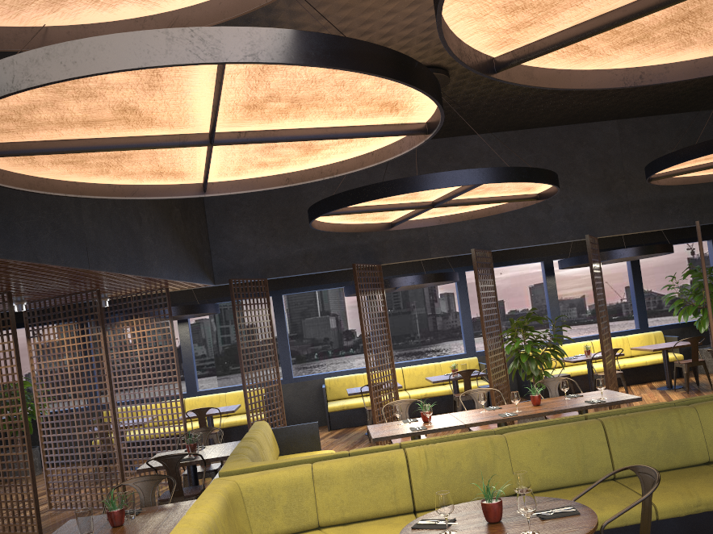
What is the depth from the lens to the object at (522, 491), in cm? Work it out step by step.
Edges: (519, 472), (526, 511)
Real size across the view ~ 21.3 cm
Apparent size = sqrt((526 - 519)**2 + (511 - 472)**2) = 40 px
Focal length ~ 720 px
Distance = focal length * real size / apparent size = 720 * 21.3 / 40 = 383.4 cm
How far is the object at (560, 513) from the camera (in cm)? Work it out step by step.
Edges: (537, 516), (576, 509)
Real size across the view ~ 20.6 cm
Apparent size = sqrt((576 - 537)**2 + (516 - 509)**2) = 40 px
Distance = focal length * real size / apparent size = 720 * 20.6 / 40 = 370.8 cm
